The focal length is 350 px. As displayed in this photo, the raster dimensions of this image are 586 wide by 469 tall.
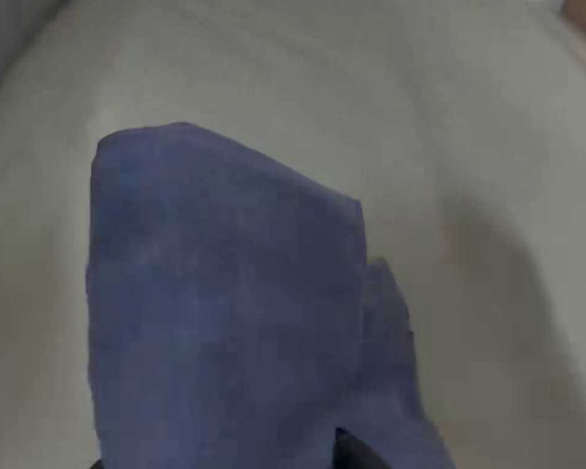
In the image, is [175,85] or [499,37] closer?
[175,85]

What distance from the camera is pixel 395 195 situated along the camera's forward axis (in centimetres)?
28.0

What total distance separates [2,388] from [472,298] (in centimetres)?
35.9

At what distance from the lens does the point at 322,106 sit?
0.331 metres

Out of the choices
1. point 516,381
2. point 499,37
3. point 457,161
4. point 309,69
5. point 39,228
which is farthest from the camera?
point 499,37

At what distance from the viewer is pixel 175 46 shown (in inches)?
15.41

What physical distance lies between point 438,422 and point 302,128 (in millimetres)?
262

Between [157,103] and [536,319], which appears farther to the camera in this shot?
[157,103]

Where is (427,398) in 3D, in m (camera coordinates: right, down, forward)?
(0.090, 0.102, 0.198)

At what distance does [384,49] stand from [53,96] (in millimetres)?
423

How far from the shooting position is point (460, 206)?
11.01 inches

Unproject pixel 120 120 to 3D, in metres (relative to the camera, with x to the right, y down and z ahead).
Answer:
(-0.172, -0.121, 0.314)

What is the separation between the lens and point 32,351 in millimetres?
193

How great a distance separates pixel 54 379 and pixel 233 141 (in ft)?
0.799

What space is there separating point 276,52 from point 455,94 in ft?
0.708

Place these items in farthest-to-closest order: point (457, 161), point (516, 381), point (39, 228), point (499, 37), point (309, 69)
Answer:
point (499, 37)
point (309, 69)
point (457, 161)
point (39, 228)
point (516, 381)

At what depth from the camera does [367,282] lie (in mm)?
227

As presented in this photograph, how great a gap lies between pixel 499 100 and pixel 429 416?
381 mm

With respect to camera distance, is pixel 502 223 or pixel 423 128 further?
pixel 423 128

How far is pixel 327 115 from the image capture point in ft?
1.066

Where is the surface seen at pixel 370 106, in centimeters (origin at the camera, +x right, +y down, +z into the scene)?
(8.2, -13.0, 33.8)

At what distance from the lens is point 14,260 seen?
0.751 ft

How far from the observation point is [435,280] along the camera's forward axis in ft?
0.795
